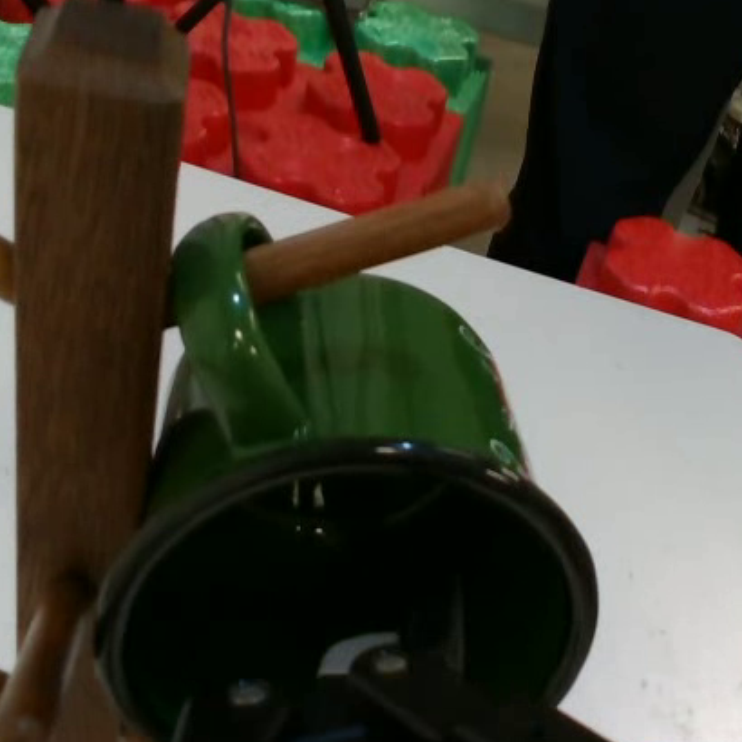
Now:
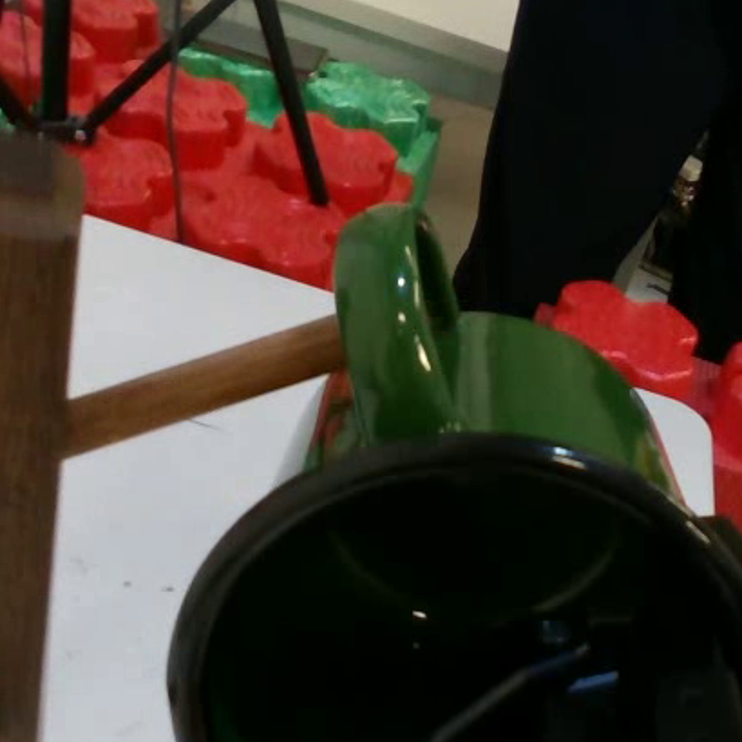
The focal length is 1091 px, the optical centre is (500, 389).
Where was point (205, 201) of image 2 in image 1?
[259, 140]
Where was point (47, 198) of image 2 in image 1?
[156, 64]
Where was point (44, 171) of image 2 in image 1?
[149, 35]
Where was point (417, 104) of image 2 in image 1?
[466, 42]
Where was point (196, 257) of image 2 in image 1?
[253, 192]
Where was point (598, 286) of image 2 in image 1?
[649, 222]
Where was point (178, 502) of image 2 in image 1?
hidden
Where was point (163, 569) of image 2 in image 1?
hidden
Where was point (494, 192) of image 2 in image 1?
[545, 130]
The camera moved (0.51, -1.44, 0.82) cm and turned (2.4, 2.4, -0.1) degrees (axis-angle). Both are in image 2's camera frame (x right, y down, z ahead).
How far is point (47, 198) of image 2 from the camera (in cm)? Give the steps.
Same point in image 1: (156, 64)
Lens distortion: small
Without the rotation = (156, 64) rotated by (-2.4, -2.4, 0.1) degrees = (110, 108)
Shift in y = 108 - 198 = -90 px
Pixels from centre = 108 - 389 = -281 px
Depth = (focal length × move down - pixels from centre × move ahead) / shift = (1091 × (-1.44) - (-281) × 0.82) / (-90) = (-1571.04 - (-230.42)) / (-90) = -1340.62 / (-90) = 14.9 cm
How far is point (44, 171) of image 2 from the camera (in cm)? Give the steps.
Same point in image 1: (149, 35)
Lens distortion: small
Without the rotation = (149, 35) rotated by (-2.4, -2.4, 0.1) degrees = (103, 80)
Shift in y = 80 - 171 = -91 px
Pixels from centre = 80 - 389 = -309 px
Depth = (focal length × move down - pixels from centre × move ahead) / shift = (1091 × (-1.44) - (-309) × 0.82) / (-91) = (-1571.04 - (-253.38)) / (-91) = -1317.66 / (-91) = 14.5 cm
